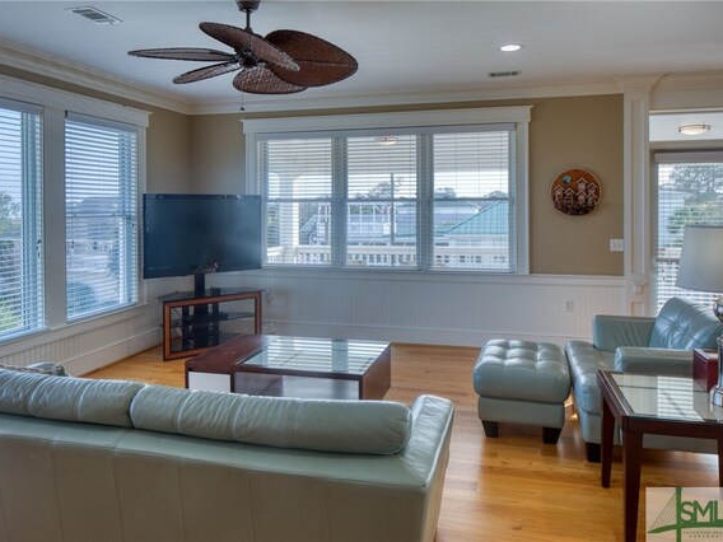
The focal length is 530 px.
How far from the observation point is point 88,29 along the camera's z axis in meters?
3.59

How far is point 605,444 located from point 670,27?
2.77 metres

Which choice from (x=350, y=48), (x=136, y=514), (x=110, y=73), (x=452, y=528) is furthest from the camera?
(x=110, y=73)

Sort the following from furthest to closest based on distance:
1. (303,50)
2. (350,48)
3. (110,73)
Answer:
(110,73), (350,48), (303,50)

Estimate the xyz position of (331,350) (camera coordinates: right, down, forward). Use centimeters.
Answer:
(-21, 56, 373)

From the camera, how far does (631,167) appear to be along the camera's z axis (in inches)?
192

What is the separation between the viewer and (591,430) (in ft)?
9.19

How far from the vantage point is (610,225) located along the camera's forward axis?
16.4ft

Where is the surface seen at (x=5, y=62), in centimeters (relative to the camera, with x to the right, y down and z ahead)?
(-258, -151, 391)

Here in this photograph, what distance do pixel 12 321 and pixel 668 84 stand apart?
5.79 m

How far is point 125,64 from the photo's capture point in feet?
14.5

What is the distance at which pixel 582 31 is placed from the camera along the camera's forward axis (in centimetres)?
358

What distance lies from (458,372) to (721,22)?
3.12m

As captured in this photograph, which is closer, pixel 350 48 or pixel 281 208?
pixel 350 48

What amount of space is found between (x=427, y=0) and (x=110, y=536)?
303cm

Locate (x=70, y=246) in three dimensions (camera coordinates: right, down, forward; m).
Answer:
(-2.45, -0.21, 4.54)

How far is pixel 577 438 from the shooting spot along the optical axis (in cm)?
316

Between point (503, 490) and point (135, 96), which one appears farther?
point (135, 96)

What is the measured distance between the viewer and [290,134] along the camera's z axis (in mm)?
5773

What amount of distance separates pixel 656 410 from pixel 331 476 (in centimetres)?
145

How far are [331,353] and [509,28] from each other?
2484mm

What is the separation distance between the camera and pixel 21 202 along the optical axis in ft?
13.3

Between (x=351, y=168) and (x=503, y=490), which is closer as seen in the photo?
(x=503, y=490)
